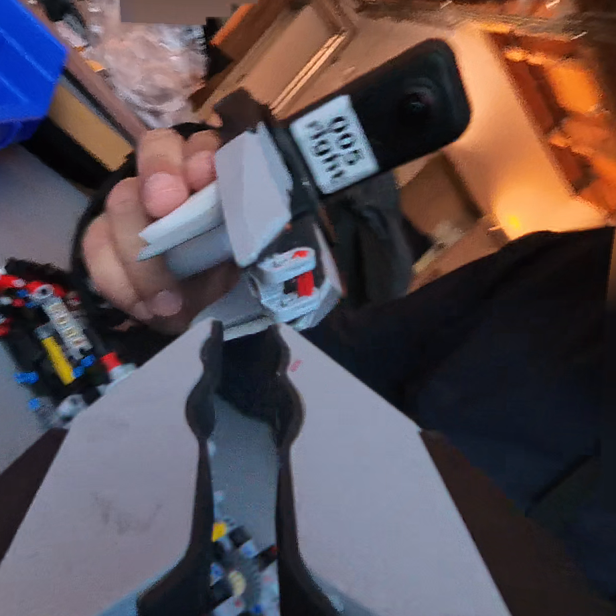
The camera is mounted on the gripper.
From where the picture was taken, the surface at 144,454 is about 0.084 metres away.
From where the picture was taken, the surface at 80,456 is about 0.082 metres away.
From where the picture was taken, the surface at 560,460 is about 0.321 metres away.
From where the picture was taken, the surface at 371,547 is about 0.072 metres away.
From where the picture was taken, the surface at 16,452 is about 0.215 metres away.
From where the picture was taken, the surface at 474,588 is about 0.067 metres away.
